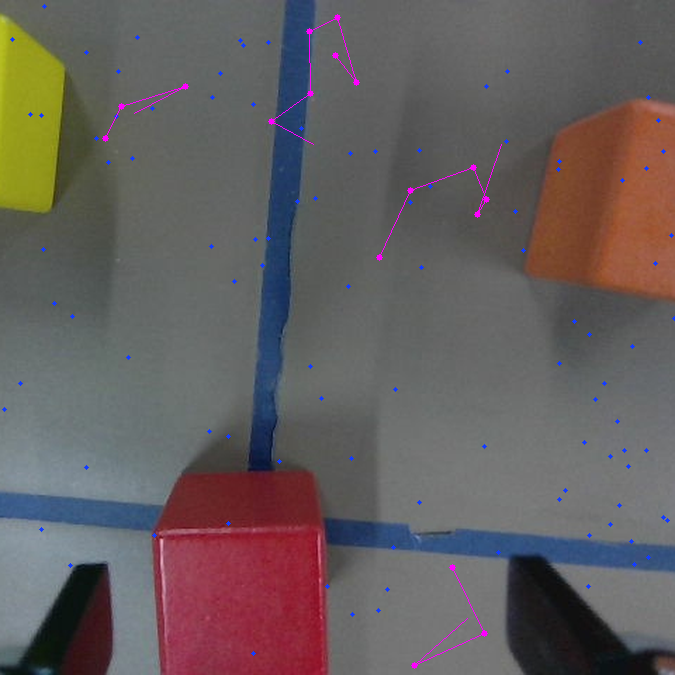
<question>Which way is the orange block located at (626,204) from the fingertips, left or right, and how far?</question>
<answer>8.3 cm to the right</answer>
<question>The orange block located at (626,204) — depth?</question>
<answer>16.6 cm</answer>
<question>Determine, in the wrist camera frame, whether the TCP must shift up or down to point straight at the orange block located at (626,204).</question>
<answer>up</answer>
